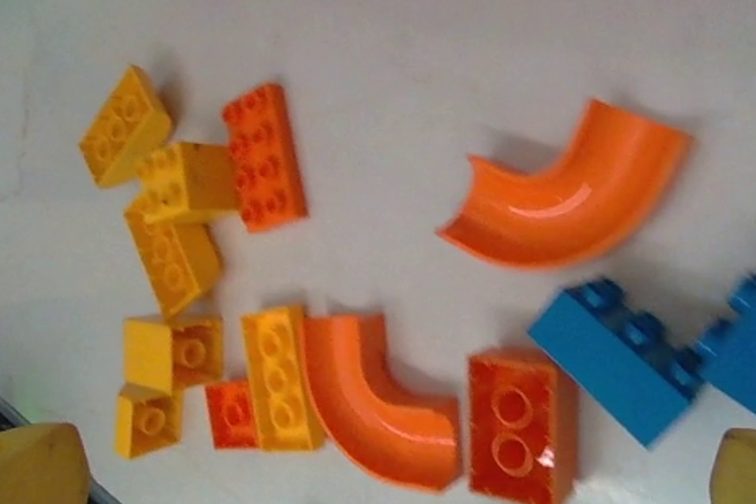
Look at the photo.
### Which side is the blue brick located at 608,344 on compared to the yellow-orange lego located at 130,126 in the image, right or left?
right

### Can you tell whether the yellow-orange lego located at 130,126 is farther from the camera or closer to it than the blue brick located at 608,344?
farther

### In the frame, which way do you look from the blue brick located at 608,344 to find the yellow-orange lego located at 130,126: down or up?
up

